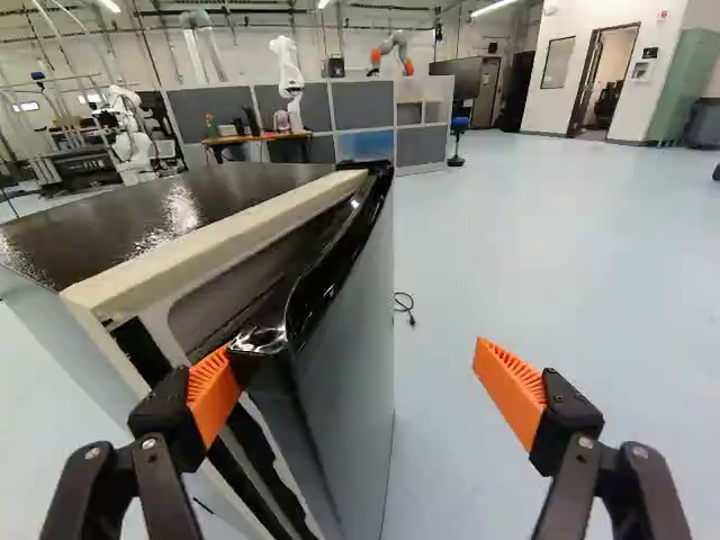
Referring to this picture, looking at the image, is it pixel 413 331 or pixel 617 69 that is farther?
pixel 617 69

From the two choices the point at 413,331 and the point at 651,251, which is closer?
the point at 413,331

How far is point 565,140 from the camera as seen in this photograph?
645.4 cm

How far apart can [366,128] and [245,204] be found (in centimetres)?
372.7

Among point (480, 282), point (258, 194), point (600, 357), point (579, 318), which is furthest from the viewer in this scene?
point (480, 282)

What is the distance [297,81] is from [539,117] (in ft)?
23.000

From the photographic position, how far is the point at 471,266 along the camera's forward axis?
1.761 metres

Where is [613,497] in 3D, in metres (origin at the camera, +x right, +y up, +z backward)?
(0.094, -0.083, -0.101)

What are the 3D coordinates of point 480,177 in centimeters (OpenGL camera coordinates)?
(150.0, 147.2, -368.8)

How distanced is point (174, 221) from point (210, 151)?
3226mm

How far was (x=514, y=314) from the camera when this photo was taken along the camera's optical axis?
134.2 cm

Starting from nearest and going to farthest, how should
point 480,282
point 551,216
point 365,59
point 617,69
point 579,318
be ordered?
point 579,318 → point 480,282 → point 551,216 → point 617,69 → point 365,59

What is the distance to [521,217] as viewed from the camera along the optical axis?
242.3 centimetres

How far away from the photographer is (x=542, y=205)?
265.9 cm

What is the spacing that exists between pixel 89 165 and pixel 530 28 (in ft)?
34.864

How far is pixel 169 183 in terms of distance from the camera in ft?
1.530

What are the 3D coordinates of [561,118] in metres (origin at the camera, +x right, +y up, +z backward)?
(4.490, 3.922, -6.236)

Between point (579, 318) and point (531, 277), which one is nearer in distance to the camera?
point (579, 318)

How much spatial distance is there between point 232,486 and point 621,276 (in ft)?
6.865

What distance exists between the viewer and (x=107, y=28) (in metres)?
4.838

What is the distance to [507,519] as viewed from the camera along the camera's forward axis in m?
0.676

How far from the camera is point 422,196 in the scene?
311.8 centimetres

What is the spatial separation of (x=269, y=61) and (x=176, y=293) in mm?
8819
